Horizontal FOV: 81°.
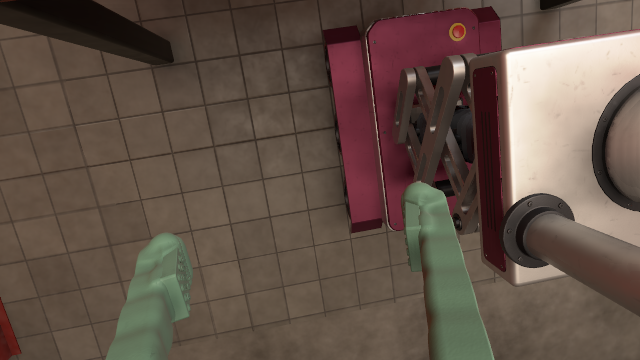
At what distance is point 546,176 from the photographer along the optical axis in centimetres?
42.8

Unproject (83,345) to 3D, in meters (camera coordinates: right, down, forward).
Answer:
(-0.864, 0.605, 1.373)

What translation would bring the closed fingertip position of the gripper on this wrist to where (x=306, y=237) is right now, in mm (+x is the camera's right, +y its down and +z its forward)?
(-39, 188, 1212)

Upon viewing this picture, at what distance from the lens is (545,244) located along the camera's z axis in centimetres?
38.8

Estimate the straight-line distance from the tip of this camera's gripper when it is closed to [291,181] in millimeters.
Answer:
1164

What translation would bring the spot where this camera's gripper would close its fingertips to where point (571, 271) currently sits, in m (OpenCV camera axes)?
(0.250, 0.063, 0.186)

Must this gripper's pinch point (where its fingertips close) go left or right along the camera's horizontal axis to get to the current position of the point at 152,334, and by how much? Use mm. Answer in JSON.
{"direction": "left", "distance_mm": 35}

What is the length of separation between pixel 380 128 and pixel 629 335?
1579 mm

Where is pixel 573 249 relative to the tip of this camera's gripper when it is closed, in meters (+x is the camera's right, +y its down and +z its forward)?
(0.250, 0.042, 0.182)

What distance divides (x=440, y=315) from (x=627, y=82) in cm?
47.4

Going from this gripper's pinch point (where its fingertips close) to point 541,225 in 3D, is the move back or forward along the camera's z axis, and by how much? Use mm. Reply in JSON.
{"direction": "forward", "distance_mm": 231}

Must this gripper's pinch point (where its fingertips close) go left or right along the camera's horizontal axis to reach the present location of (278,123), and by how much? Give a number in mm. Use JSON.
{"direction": "left", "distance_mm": 131}

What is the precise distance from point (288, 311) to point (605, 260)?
1.254 metres

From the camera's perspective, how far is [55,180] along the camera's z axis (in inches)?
48.81

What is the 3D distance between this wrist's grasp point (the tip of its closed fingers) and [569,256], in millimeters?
313

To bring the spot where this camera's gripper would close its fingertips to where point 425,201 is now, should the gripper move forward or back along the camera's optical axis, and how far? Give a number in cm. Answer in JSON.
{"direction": "back", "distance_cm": 2.0}

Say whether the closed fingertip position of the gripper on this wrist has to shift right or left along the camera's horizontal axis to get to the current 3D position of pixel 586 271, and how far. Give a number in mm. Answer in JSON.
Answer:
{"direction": "right", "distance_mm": 250}

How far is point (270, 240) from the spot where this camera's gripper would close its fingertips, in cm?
122.6

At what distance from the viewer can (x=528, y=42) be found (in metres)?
1.325

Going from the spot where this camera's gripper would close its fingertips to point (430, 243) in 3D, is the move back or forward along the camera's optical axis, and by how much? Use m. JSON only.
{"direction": "back", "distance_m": 0.051}
